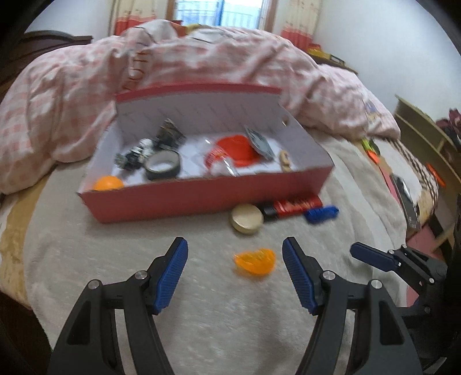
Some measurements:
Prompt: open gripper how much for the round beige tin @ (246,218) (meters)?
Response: ~0.033 m.

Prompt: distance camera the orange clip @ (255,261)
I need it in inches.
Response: ~5.5 in.

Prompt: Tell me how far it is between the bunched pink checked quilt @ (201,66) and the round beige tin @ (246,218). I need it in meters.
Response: ~0.239 m.

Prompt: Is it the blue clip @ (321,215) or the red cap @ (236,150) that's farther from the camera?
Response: The red cap.

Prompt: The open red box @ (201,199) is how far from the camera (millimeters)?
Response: ~161 mm.

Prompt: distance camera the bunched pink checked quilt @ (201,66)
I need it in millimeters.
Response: ~224 mm.

